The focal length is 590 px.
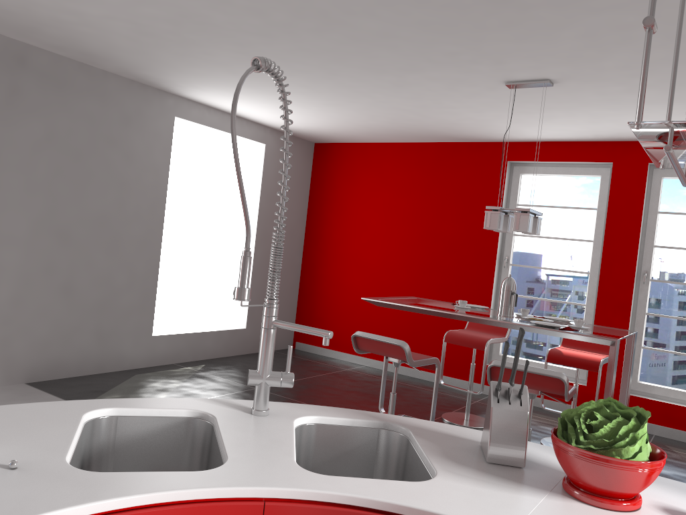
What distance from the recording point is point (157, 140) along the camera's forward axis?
18.1 ft

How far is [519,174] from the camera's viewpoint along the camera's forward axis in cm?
612

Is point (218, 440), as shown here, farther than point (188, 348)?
No

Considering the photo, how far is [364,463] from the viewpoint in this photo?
165 centimetres

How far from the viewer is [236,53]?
4123 mm

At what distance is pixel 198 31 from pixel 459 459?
3.24m

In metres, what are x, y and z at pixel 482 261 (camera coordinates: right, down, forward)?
(1.45, 0.04, 6.19)

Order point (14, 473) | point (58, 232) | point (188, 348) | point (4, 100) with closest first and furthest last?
point (14, 473) → point (4, 100) → point (58, 232) → point (188, 348)

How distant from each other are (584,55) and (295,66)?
1945 millimetres

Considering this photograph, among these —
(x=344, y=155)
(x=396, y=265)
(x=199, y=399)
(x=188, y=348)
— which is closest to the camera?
(x=199, y=399)

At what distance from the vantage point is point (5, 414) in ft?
4.54

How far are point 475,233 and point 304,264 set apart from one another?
2.27m

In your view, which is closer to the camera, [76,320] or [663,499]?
[663,499]

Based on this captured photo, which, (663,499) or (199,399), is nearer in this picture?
(663,499)

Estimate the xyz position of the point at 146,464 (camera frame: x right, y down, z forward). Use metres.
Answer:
(-0.51, 0.54, 1.54)

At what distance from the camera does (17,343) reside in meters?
4.61

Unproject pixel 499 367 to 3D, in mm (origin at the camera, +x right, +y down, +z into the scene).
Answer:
(809, 570, 3072)

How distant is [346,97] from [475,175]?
1.92 metres

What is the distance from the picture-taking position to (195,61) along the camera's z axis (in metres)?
4.43

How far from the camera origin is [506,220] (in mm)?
4157

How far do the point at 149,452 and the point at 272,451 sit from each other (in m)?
0.41

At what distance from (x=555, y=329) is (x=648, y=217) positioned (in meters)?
2.59

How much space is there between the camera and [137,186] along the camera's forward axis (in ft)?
17.6
